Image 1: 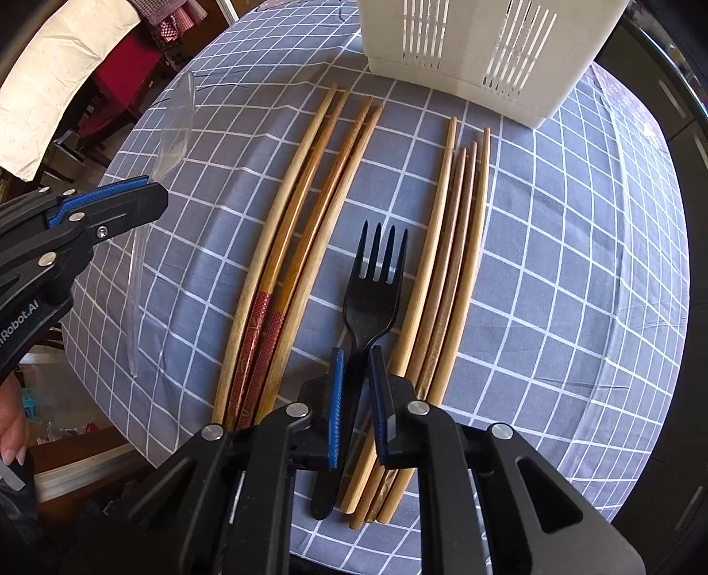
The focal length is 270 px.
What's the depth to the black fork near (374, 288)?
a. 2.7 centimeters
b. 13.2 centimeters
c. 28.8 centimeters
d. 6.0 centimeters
b. 13.2 centimeters
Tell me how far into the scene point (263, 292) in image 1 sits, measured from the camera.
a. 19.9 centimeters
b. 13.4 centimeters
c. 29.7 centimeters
b. 13.4 centimeters
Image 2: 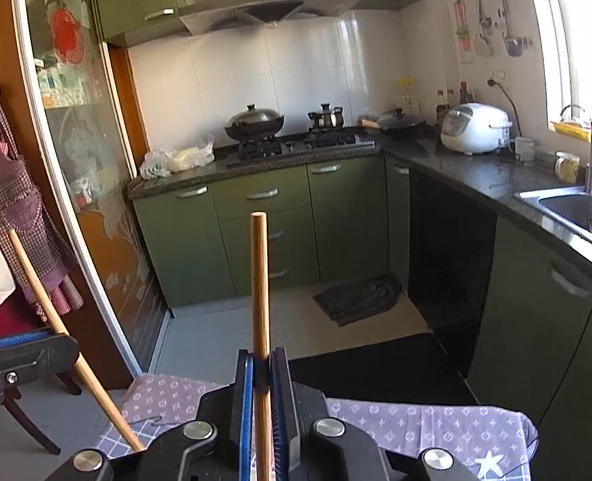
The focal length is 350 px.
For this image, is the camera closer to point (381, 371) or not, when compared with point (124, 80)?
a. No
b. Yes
b. Yes
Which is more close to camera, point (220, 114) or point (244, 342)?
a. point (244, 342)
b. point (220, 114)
a. point (244, 342)
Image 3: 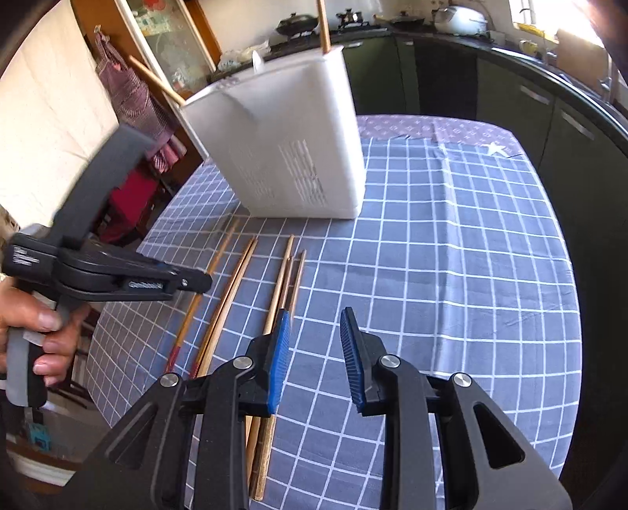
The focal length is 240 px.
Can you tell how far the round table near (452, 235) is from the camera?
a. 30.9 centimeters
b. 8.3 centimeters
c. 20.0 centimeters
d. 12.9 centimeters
c. 20.0 centimeters
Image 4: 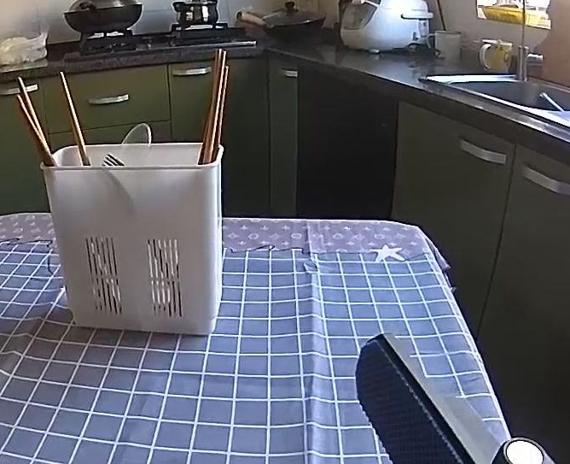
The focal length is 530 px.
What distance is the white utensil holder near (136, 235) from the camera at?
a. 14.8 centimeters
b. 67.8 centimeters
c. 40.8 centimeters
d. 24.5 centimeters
c. 40.8 centimeters
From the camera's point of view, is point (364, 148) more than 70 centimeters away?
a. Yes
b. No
a. Yes
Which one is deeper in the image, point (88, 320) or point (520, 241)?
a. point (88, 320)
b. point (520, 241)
b. point (520, 241)
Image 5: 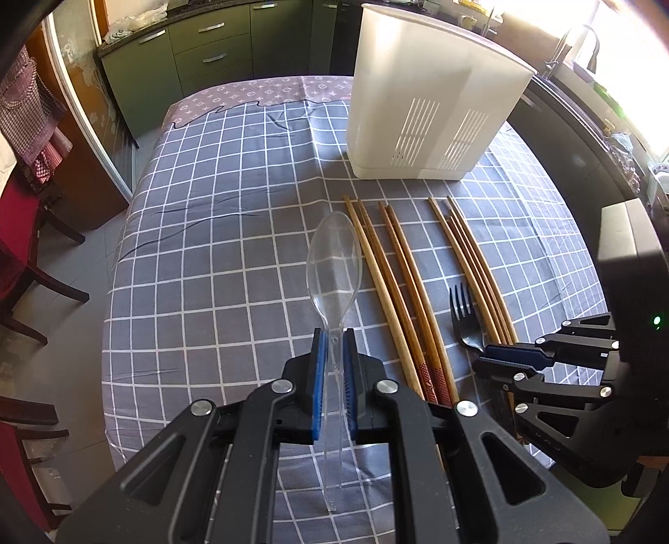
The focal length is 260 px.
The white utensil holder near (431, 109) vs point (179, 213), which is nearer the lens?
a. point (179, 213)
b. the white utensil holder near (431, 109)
b. the white utensil holder near (431, 109)
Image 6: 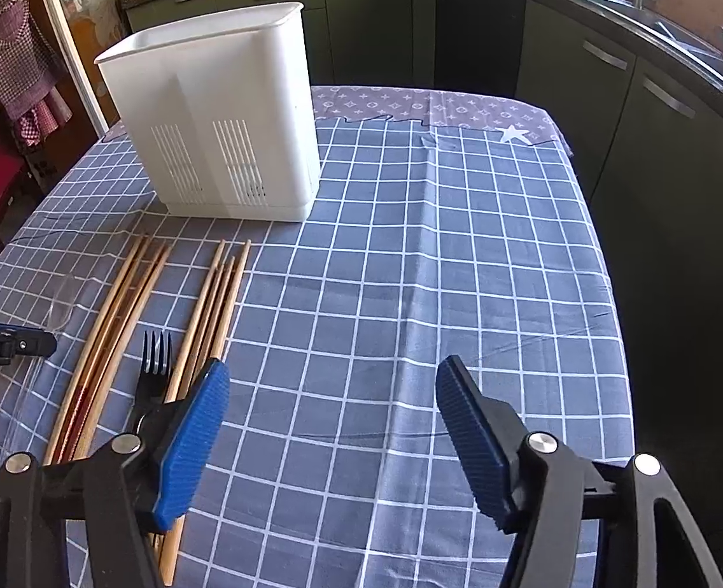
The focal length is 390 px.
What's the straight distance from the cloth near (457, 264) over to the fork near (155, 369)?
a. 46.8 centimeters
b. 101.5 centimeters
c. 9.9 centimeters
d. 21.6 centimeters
d. 21.6 centimeters
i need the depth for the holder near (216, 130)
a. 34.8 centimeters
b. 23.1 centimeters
b. 23.1 centimeters
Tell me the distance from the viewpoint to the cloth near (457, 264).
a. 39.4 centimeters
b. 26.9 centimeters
b. 26.9 centimeters
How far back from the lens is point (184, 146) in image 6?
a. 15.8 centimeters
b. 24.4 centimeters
b. 24.4 centimeters
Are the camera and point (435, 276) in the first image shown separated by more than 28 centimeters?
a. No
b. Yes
a. No
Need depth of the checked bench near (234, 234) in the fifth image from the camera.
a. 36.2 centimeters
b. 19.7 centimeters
b. 19.7 centimeters
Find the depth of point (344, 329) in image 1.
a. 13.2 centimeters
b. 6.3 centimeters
a. 13.2 centimeters
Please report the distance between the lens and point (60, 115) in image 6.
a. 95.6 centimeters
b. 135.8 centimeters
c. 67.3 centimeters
a. 95.6 centimeters
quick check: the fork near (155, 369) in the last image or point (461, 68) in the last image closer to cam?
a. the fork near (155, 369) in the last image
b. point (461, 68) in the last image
a. the fork near (155, 369) in the last image
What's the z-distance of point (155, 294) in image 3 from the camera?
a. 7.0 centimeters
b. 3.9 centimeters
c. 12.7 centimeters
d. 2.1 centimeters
c. 12.7 centimeters
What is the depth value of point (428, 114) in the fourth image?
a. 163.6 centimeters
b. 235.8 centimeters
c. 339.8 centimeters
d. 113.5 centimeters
d. 113.5 centimeters
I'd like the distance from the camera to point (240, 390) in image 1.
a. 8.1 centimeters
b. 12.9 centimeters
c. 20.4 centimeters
b. 12.9 centimeters
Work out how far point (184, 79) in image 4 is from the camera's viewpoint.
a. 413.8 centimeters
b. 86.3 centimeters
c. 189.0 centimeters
c. 189.0 centimeters
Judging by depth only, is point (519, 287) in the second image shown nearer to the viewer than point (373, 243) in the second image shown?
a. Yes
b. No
a. Yes
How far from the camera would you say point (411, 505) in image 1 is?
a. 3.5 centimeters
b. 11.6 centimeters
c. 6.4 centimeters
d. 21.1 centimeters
b. 11.6 centimeters
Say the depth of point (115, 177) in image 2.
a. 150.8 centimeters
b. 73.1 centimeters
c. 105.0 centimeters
a. 150.8 centimeters
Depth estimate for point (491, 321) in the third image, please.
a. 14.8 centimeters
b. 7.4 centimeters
a. 14.8 centimeters
